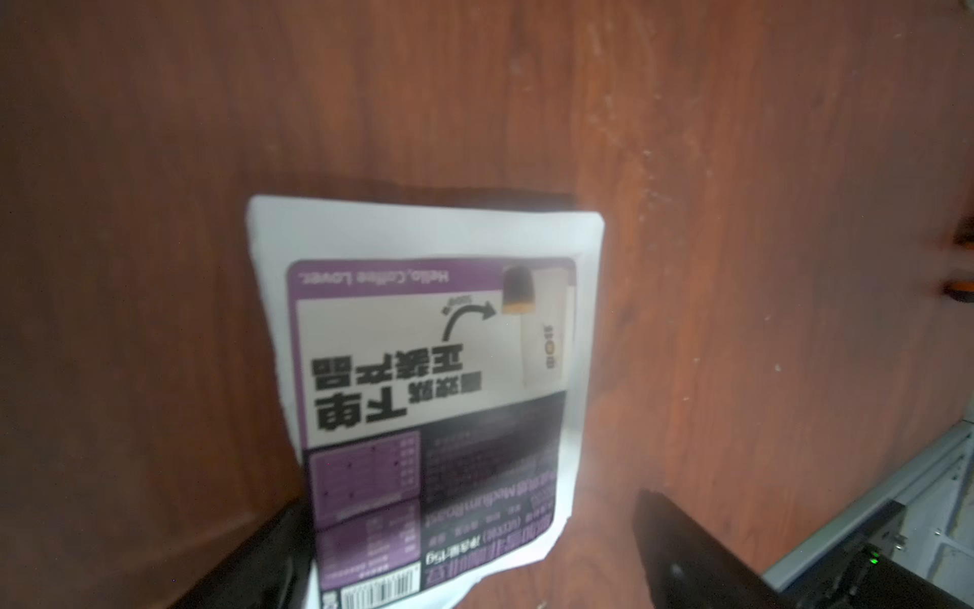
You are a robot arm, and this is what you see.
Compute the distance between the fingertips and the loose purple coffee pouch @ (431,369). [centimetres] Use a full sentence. The distance separating the loose purple coffee pouch @ (431,369) from the fingertips is 3.9 cm.
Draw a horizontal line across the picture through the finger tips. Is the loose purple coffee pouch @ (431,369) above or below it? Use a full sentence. In the picture, the loose purple coffee pouch @ (431,369) is above the finger tips.
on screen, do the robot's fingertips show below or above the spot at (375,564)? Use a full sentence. The robot's fingertips appear above the spot at (375,564) in the 2D image.
